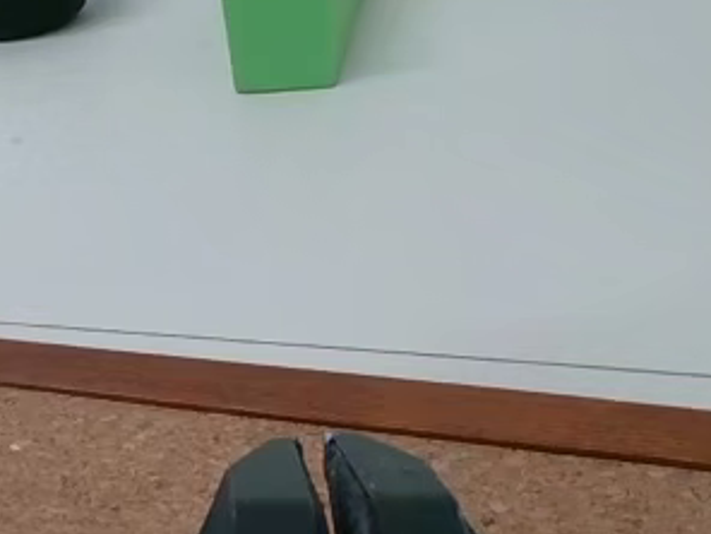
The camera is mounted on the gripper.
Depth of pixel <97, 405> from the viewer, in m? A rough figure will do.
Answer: The depth is 0.23 meters.
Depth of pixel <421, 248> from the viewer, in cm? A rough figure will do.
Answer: Looks like 31 centimeters.
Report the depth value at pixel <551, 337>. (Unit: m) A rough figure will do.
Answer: Roughly 0.26 meters from the viewpoint.
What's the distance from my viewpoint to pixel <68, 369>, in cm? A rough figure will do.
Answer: 24 centimeters or so.
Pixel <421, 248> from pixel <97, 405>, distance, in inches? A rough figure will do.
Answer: Roughly 5 inches in a straight line.
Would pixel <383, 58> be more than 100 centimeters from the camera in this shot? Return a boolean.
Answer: False
